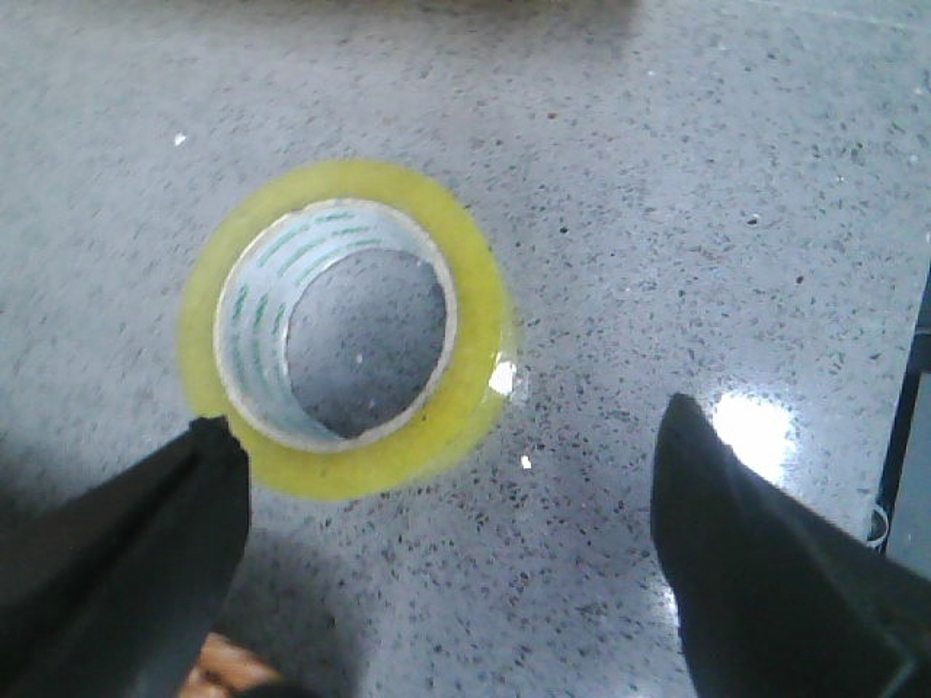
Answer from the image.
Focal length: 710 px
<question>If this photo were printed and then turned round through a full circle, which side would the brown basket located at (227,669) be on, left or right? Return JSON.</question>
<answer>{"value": "left"}</answer>
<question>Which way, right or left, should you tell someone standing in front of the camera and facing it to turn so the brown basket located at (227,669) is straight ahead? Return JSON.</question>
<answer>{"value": "right"}</answer>
